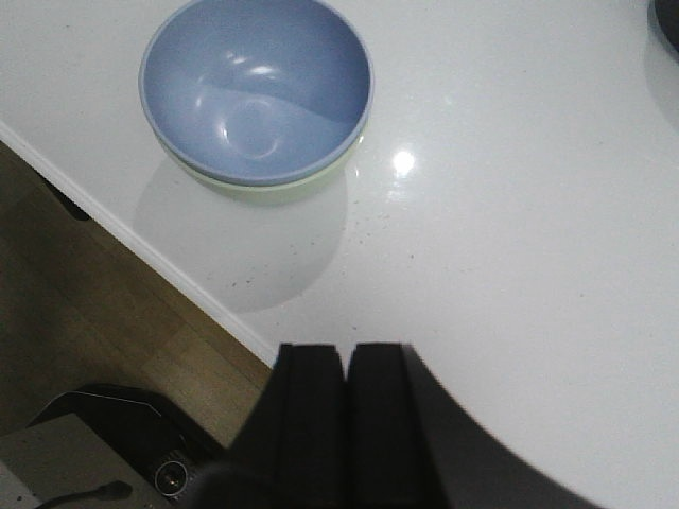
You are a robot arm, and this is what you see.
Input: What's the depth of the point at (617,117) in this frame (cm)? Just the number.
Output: 39.4
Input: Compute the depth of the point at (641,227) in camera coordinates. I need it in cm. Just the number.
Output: 35.7
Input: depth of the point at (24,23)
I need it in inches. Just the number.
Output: 16.0
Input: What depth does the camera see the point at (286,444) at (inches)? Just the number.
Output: 3.3
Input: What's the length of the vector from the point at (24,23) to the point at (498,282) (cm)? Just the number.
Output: 40.2
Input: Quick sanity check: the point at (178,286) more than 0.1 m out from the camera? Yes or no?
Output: yes
